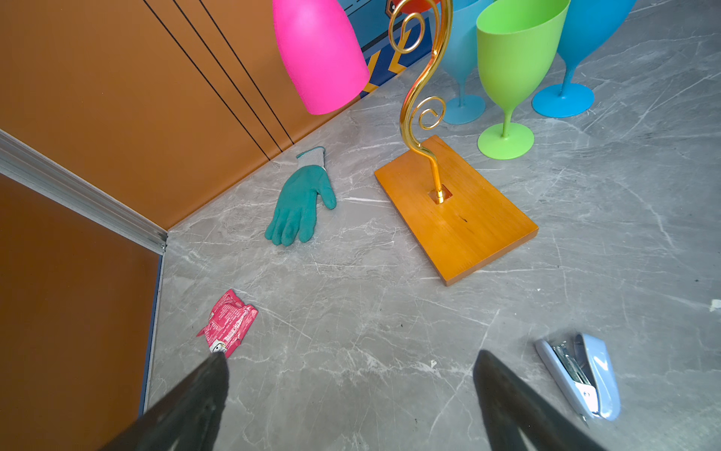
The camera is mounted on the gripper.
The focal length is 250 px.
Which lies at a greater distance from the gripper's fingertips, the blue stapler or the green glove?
the green glove

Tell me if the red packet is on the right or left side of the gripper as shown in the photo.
left

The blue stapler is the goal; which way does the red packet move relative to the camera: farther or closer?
closer

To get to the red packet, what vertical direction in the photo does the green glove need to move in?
down

